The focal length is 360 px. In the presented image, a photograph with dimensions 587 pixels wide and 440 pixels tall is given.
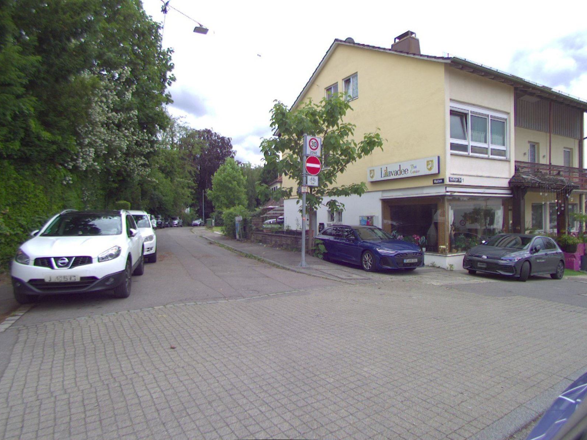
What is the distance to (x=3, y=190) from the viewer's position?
784 cm

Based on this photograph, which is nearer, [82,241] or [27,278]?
[27,278]

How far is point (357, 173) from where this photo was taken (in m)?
16.9

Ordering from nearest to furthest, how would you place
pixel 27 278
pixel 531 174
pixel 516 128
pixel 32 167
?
pixel 27 278 < pixel 32 167 < pixel 531 174 < pixel 516 128

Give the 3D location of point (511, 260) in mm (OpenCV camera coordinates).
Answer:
(6533, 1162, 11211)

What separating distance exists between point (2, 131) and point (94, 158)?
16.2ft

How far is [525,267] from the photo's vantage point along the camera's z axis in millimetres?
11328

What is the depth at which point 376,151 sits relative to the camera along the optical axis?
623 inches

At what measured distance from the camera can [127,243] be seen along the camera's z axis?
675cm

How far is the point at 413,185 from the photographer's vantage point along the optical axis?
14316 mm

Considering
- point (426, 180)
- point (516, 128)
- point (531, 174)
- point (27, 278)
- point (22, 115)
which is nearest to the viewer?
point (27, 278)

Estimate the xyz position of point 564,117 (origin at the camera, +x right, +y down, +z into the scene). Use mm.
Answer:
(14955, -5484, 20739)

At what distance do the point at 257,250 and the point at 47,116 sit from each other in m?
8.58

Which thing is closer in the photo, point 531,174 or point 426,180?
point 426,180

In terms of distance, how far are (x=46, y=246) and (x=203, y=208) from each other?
237 ft

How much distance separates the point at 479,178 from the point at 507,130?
2960 millimetres

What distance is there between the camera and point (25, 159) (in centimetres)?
858

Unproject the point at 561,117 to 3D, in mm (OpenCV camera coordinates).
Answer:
(14643, -5414, 20540)

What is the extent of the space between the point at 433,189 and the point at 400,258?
12.4 feet

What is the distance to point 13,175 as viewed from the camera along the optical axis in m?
8.08

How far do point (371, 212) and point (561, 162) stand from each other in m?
12.3

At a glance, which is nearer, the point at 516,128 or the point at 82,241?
the point at 82,241

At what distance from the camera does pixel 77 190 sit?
11.2m
